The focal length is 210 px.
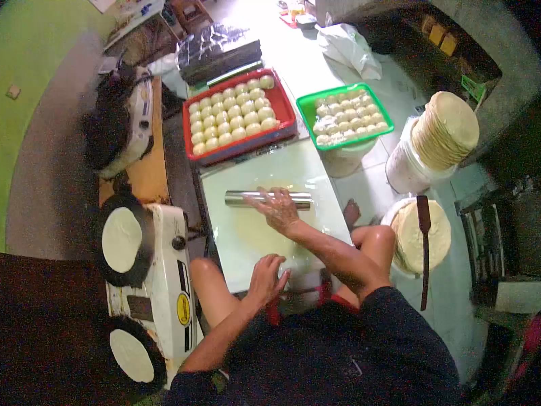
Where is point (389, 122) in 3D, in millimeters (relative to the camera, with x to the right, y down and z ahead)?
(493, -324, 704)

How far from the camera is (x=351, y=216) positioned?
104.0cm

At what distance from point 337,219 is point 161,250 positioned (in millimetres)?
544

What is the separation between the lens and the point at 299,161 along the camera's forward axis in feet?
2.165

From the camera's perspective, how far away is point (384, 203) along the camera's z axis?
1.068 metres

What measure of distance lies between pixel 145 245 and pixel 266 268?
0.394 meters

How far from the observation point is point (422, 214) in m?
0.556

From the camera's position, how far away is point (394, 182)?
0.953 meters

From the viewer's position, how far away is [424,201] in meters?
0.563

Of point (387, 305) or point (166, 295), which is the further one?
point (166, 295)

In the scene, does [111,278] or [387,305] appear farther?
[111,278]

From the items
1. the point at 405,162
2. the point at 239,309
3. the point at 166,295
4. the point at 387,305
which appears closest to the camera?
the point at 387,305

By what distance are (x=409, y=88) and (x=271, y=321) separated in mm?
1614

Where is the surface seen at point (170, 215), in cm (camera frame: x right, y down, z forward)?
(-32.8, 4.1, 62.7)

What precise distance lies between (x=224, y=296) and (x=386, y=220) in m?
0.623

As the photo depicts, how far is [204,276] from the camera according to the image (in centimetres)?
58.6

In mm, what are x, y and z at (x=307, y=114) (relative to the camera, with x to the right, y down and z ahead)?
(152, -355, 776)

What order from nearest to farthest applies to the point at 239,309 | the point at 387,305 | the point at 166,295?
the point at 387,305 → the point at 239,309 → the point at 166,295

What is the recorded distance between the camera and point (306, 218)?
23.80 inches

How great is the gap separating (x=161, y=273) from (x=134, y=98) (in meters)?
0.856

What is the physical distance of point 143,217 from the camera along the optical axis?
597 millimetres

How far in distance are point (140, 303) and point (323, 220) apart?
26.16 inches

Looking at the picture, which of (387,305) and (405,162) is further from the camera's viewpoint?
(405,162)
